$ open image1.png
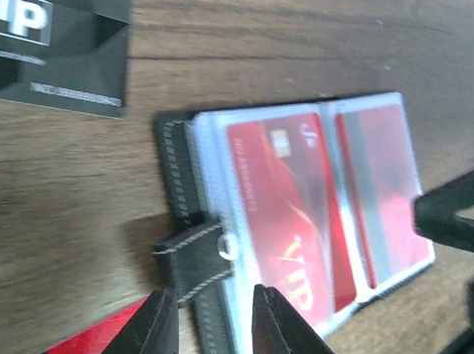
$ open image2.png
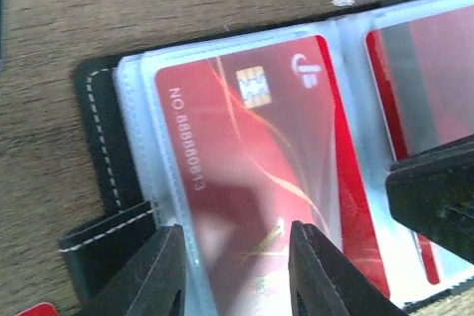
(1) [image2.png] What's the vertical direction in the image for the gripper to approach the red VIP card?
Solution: up
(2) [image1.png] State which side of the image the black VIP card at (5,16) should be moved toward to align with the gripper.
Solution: right
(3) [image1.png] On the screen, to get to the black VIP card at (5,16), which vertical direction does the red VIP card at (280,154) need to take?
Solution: up
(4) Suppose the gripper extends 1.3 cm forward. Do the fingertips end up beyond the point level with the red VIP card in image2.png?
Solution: no
